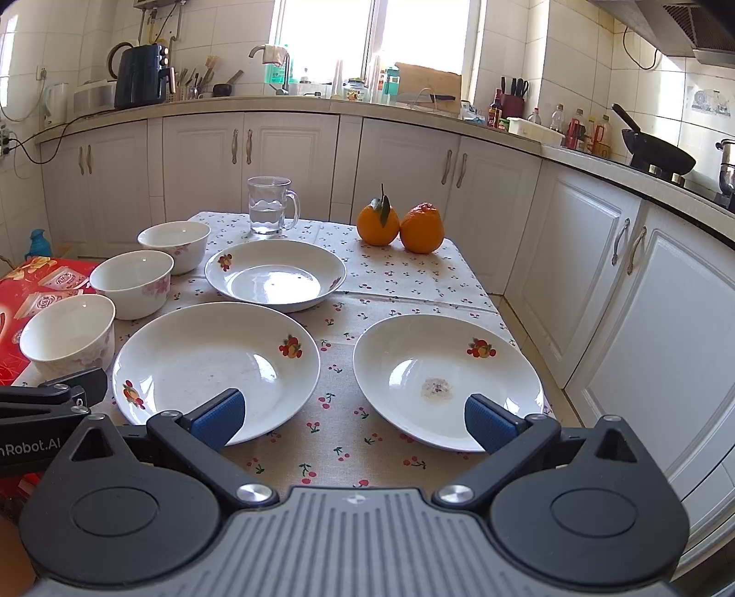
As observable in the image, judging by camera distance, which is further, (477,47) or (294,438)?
(477,47)

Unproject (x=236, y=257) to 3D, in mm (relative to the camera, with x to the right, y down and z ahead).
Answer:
(-168, -82, 459)

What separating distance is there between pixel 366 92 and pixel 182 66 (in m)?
1.016

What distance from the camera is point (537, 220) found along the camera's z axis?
48.41 inches

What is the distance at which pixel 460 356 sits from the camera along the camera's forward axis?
0.354 meters

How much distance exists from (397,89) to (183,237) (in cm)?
120.9

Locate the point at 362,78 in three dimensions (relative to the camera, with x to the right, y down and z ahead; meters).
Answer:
(0.035, -1.210, 1.443)

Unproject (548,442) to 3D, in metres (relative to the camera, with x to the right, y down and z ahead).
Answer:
(0.048, 0.032, 0.072)

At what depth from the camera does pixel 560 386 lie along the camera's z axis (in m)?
1.001

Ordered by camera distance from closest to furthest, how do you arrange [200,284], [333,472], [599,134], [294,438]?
1. [333,472]
2. [294,438]
3. [200,284]
4. [599,134]

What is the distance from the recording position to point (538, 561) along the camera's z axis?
35mm

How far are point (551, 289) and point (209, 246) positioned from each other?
3.709ft

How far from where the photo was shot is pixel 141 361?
26.4cm

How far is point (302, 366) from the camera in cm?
29.2

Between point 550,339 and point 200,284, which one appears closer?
point 200,284

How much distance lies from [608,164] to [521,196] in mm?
541

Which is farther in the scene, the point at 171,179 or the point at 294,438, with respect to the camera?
the point at 171,179

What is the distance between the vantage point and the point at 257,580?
3.5cm

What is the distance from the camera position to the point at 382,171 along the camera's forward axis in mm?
1236

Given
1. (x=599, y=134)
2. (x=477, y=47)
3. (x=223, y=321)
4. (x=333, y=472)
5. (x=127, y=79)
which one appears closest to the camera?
(x=333, y=472)

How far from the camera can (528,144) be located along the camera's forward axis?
43.42 inches

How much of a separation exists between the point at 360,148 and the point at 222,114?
56.5cm

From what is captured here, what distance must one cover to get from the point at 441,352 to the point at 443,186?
3.570 feet
